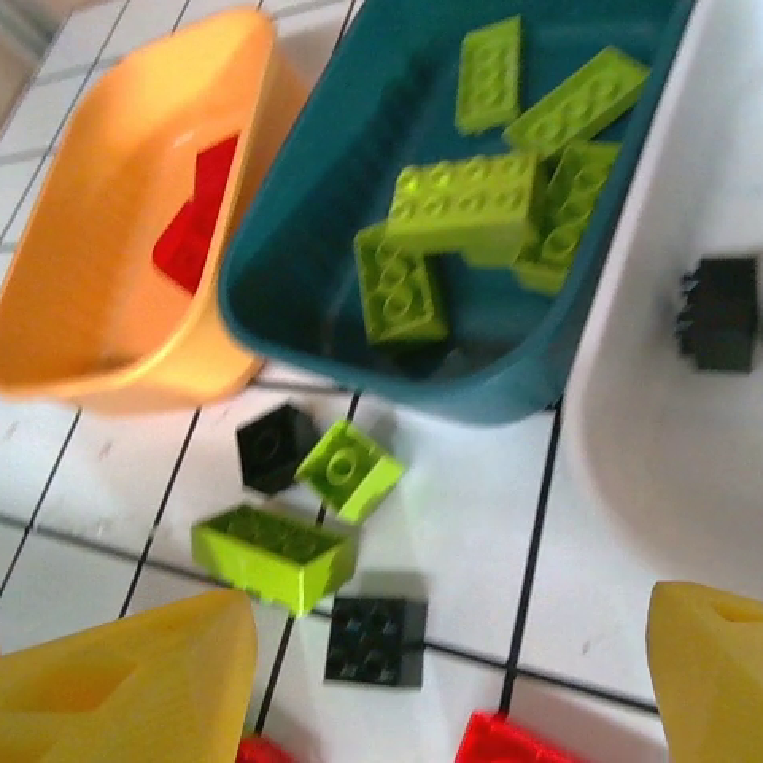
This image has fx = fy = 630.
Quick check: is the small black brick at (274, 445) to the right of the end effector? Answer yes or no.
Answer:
no
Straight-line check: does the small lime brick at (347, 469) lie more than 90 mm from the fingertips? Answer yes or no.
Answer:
yes
